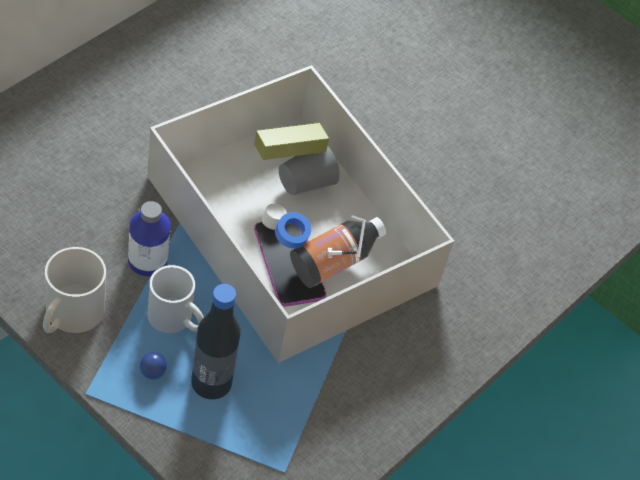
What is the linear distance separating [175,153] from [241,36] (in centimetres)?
33.1

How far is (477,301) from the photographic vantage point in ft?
7.472

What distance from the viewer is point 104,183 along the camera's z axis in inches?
91.19

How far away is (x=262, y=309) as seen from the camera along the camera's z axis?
212.9cm

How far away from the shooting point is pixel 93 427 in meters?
2.868

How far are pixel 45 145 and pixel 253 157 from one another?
0.338m

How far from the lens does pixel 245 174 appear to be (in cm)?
235.9

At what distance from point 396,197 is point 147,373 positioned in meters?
0.491

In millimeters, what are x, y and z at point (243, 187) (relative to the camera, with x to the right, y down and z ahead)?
(-124, -85, 2343)

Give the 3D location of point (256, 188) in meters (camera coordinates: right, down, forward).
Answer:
(-0.103, -0.083, 2.345)

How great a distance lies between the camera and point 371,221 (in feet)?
7.367

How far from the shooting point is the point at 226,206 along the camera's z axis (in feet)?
7.595

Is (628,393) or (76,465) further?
(628,393)

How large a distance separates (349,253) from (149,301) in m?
0.308

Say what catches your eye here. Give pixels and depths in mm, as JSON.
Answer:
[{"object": "mug", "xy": [74, 280], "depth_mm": 2180}]

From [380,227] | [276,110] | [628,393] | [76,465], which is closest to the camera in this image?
[380,227]

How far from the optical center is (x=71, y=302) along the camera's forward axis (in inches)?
81.85

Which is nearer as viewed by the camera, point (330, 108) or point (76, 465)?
point (330, 108)
